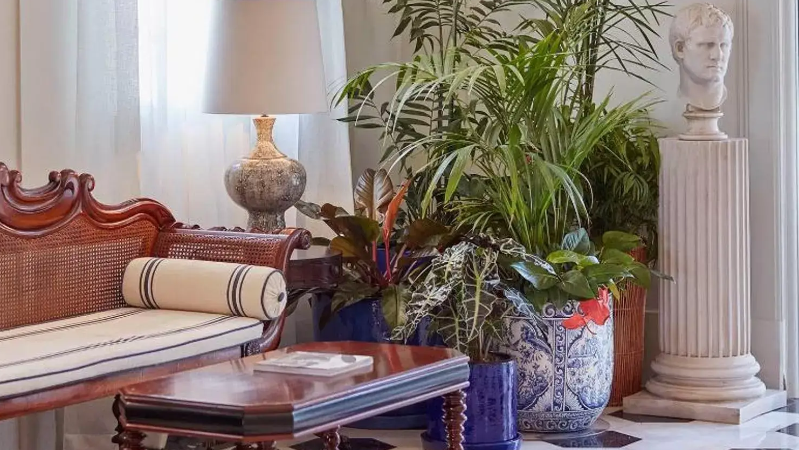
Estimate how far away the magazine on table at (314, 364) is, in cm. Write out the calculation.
Edge pixels: (256, 363), (373, 363)
Physical span ≈ 31.4 cm
Apparent span = 373 - 256 = 117 px
Focal length ≈ 1760 px
Distance = focal length × physical span / apparent span = 1760 × 31.4 / 117 = 472.3 cm
